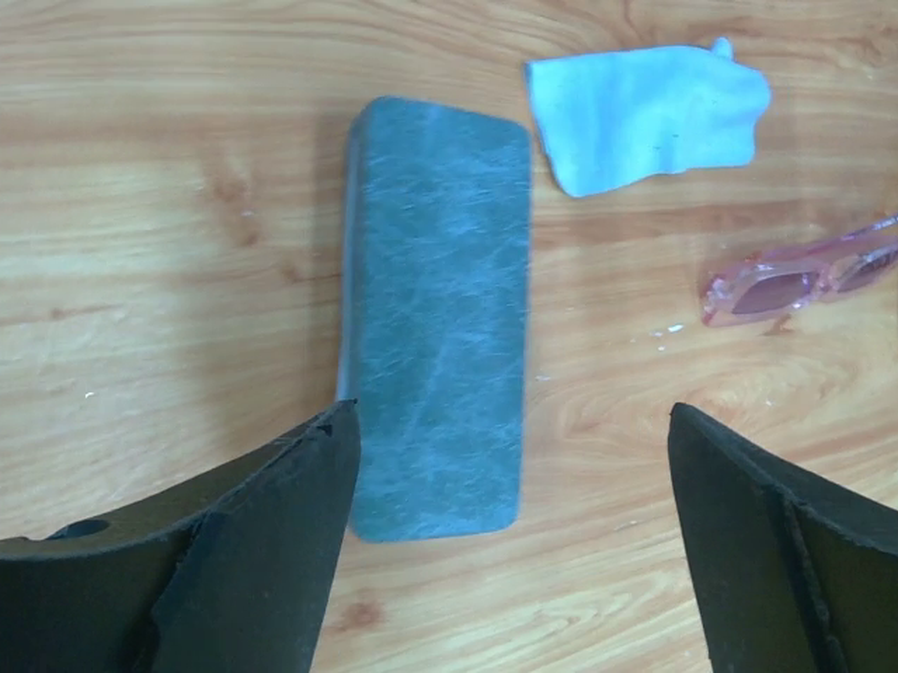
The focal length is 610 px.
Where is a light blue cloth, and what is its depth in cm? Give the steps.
Location: (644, 112)
Opposite edges: (643, 49), (661, 172)
Apparent size = √((661 − 643)² + (172 − 49)²) = 124 px
Actual size ≈ 5.8 cm
Distance from the camera = focal length × actual size ÷ apparent size = 610 × 5.8 ÷ 124 = 28.5 cm
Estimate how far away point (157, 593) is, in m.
0.07
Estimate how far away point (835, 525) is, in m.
0.08
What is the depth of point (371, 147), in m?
0.21
